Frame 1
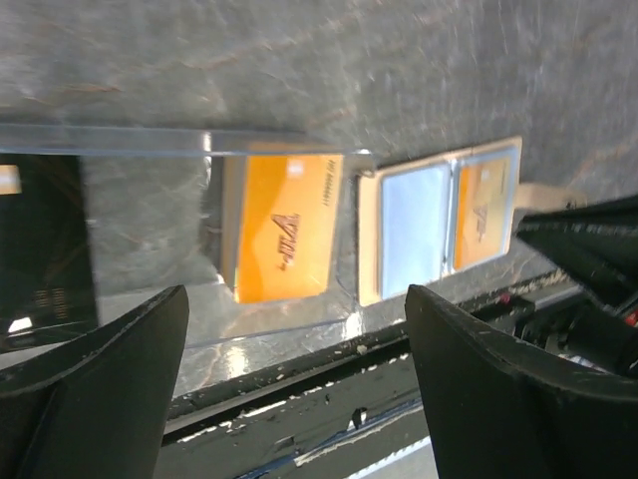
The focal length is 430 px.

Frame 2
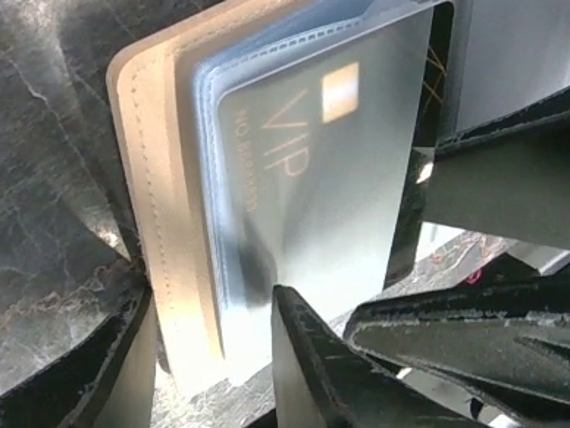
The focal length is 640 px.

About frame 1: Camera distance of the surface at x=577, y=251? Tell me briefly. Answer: About 11.7 inches from the camera.
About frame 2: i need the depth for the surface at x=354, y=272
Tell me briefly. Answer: It's 6.8 inches away.
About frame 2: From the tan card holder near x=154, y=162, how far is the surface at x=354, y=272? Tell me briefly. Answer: Looks like 2.9 inches.
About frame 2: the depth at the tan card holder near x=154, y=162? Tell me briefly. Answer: That's 4.7 inches.
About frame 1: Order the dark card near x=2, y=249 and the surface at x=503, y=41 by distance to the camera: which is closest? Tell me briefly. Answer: the dark card near x=2, y=249
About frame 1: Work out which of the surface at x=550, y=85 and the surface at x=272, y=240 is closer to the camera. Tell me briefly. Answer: Going with the surface at x=272, y=240.
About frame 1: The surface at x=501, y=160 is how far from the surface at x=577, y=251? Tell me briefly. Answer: 3.6 inches
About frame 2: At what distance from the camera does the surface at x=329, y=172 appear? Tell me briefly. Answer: Estimated at 5.7 inches.
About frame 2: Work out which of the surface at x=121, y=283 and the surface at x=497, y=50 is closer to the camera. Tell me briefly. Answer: The surface at x=121, y=283.
